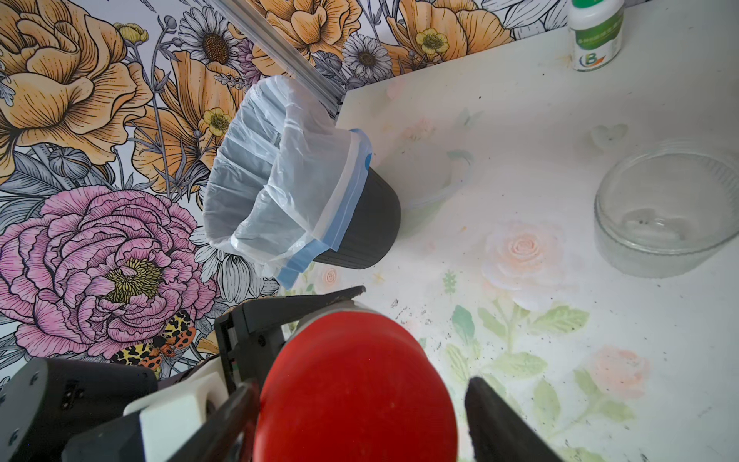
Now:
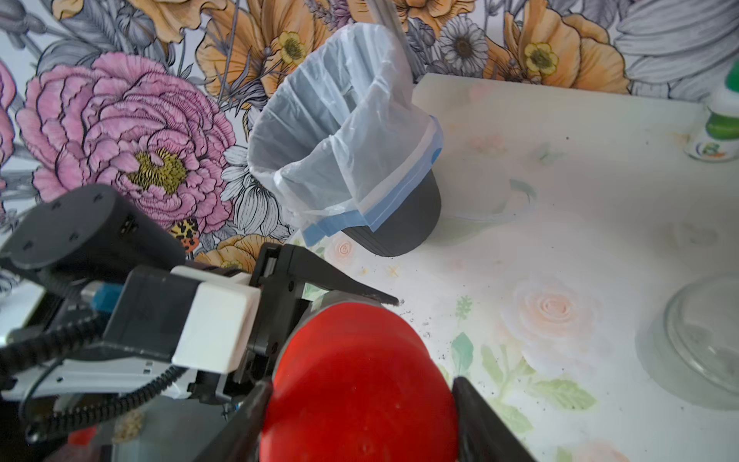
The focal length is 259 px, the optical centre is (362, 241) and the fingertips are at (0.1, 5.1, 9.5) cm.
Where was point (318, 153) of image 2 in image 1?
[259, 205]
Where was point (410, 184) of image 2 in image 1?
[354, 196]
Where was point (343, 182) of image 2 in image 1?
[292, 220]
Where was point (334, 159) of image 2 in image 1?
[275, 204]
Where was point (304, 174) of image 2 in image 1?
[255, 228]
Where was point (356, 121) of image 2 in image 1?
[281, 164]
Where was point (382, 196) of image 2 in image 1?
[332, 216]
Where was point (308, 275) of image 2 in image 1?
[269, 322]
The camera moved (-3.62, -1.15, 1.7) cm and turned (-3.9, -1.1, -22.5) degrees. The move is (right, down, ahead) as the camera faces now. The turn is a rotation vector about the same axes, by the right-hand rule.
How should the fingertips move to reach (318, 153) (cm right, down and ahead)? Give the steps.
Match in image 1: (259, 205)
Lens distortion: small
Without the rotation = (259, 205) rotated by (3.9, 1.1, 22.5) degrees = (288, 151)
Disparity in x = 288 − 318 = -30 px
Pixels from centre = 288 − 362 = -74 px
Depth = (focal length × move right − pixels from centre × move ahead) ÷ disparity = (259 × (-3.62) − (-74) × 1.7) ÷ (-30) = (-937.58 − (-125.8)) ÷ (-30) = -811.78 ÷ (-30) = 27.1 cm
Right of the camera ≈ -4.6 cm
Down from the camera ≈ -8.6 cm
Offset = (right, down, depth) − fingertips = (-4.6, -8.6, 27.1) − (0.1, 5.1, 9.5) = (-4.7, -13.7, 17.6) cm
Between the fingers? no
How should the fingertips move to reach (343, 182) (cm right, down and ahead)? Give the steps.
Match in image 1: (292, 220)
Lens distortion: small
Without the rotation = (292, 220) rotated by (3.9, 1.1, 22.5) degrees = (313, 178)
Disparity in x = 313 − 343 = -30 px
Pixels from centre = 313 − 362 = -49 px
Depth = (focal length × move right − pixels from centre × move ahead) ÷ disparity = (259 × (-3.62) − (-49) × 1.7) ÷ (-30) = (-937.58 − (-83.3)) ÷ (-30) = -854.28 ÷ (-30) = 28.5 cm
Right of the camera ≈ -2.1 cm
Down from the camera ≈ -6.0 cm
Offset = (right, down, depth) − fingertips = (-2.1, -6.0, 28.5) − (0.1, 5.1, 9.5) = (-2.2, -11.1, 19.0) cm
Between the fingers? no
